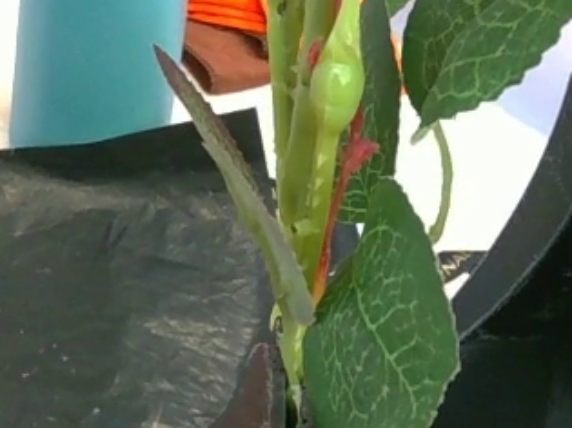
Which is nearer to the camera, would you say: the spot at (x=356, y=336) or the spot at (x=493, y=294)? Answer in a sentence. -> Depth-wise, of the spot at (x=356, y=336) and the spot at (x=493, y=294), the nearer is the spot at (x=356, y=336).
From the camera, how far is the spot at (x=287, y=178), in mm? Answer in a sentence. -> The picture puts the spot at (x=287, y=178) at a depth of 114 mm.
How far off is the spot at (x=493, y=294) from the spot at (x=356, y=336), in mm? Answer in a sentence. -> The segment joining the spot at (x=356, y=336) and the spot at (x=493, y=294) has a length of 63 mm.
